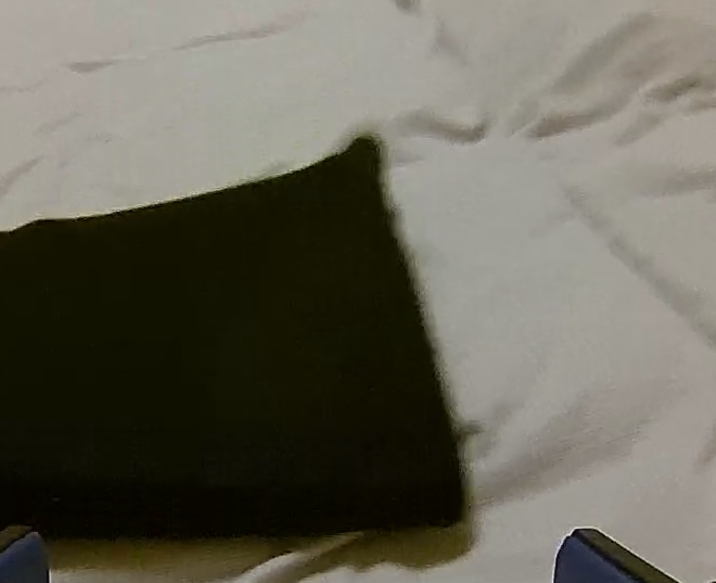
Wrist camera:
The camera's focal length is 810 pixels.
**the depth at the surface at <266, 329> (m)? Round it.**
The surface at <266, 329> sits about 0.33 m away.

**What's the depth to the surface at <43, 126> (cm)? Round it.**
Close to 64 cm.

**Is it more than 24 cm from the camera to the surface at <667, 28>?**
Yes.

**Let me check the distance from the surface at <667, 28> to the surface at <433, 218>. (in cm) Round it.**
Somewhere around 27 cm.

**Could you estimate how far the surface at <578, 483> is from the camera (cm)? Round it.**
About 29 cm.

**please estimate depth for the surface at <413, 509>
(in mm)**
It's roughly 271 mm from the lens.

